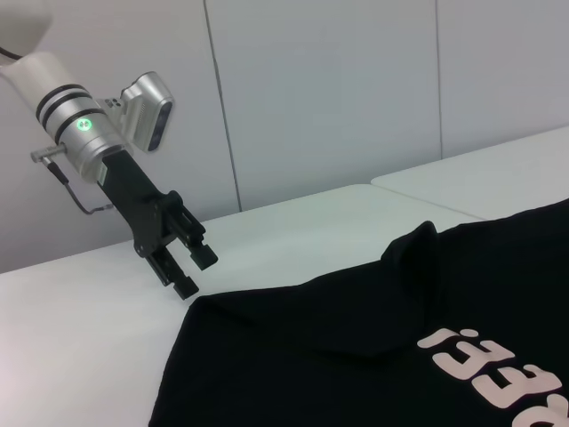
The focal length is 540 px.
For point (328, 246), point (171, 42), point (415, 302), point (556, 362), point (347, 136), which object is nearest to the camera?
point (556, 362)

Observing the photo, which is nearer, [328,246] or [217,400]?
[217,400]

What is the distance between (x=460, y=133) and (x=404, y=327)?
2.161 feet

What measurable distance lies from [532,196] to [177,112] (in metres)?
0.533

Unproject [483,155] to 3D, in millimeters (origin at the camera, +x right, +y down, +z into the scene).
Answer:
(346, -107, 972)

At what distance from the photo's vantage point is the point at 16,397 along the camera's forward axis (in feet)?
1.427

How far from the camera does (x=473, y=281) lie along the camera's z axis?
1.680 ft

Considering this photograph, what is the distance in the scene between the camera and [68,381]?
0.448 meters

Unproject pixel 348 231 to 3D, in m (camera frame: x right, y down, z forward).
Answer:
(0.076, 0.022, 0.693)

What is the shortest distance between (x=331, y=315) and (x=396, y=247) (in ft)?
0.477

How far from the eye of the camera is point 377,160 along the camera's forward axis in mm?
981

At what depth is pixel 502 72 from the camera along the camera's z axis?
3.316 feet

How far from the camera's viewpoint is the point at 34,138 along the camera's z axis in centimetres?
78.3

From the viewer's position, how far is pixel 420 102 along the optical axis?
38.42 inches

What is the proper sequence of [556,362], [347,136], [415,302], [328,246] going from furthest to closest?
[347,136] > [328,246] > [415,302] > [556,362]

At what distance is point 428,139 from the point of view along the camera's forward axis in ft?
3.289

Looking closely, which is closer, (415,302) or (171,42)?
(415,302)

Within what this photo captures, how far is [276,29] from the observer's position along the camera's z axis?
0.860 meters

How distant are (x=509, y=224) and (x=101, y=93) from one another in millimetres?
593

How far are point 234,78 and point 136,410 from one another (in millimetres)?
586

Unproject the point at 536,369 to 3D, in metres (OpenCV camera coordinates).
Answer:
(0.171, 0.107, 0.377)

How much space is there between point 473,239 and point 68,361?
0.429 m
